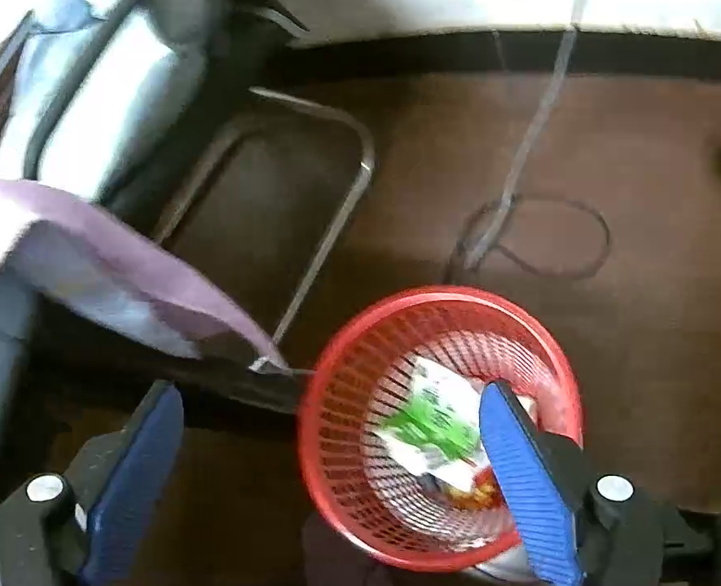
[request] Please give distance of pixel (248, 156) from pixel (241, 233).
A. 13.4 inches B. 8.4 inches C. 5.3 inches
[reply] B
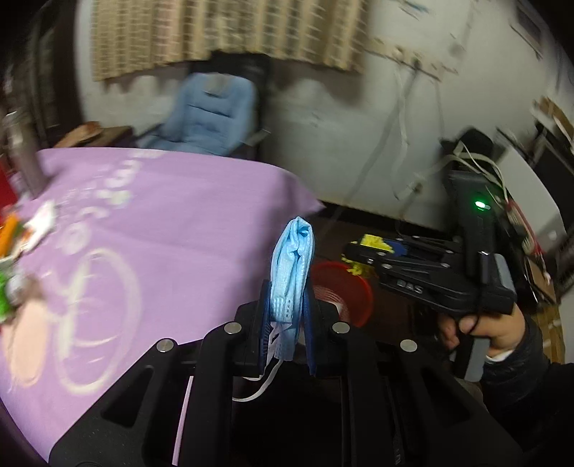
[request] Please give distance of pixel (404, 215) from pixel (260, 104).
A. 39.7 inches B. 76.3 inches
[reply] A
